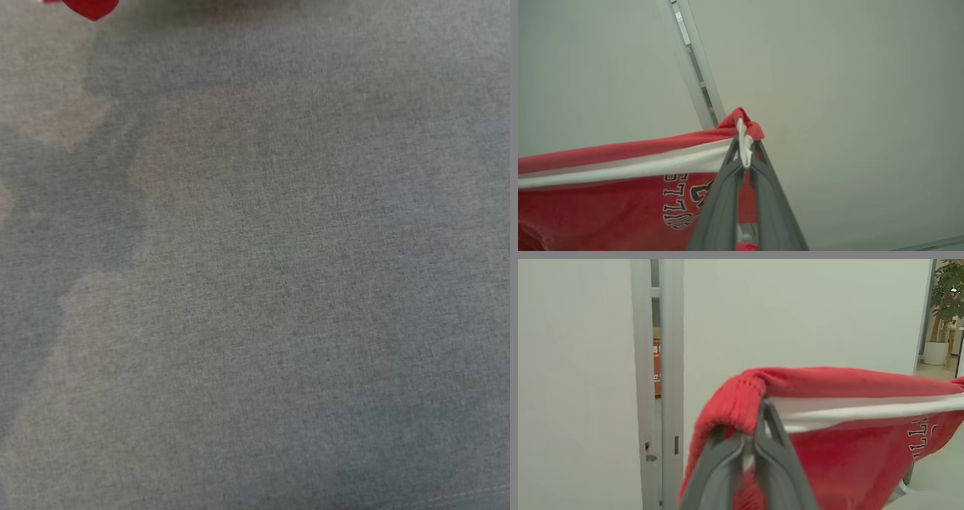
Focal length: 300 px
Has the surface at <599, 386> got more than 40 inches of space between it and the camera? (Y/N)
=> N
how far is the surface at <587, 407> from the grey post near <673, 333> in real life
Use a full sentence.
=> The direct distance between the grey post near <673, 333> and the surface at <587, 407> works out to 6.9 inches.
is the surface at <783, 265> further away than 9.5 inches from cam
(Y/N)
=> Y
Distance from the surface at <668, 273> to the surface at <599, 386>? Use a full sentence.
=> The surface at <599, 386> and the surface at <668, 273> are 8.0 inches apart.
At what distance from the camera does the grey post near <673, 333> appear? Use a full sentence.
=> Looking through the camera, the grey post near <673, 333> is about 19.1 inches away.
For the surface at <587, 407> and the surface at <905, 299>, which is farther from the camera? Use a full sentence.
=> Between the surface at <905, 299> and the surface at <587, 407>, the one that lies farther from the camera is the surface at <905, 299>.
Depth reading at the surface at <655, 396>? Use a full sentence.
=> By my estimate, the surface at <655, 396> is 19.7 inches from the camera.
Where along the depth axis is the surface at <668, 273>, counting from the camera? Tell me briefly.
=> The surface at <668, 273> is at a depth of 18.0 inches.
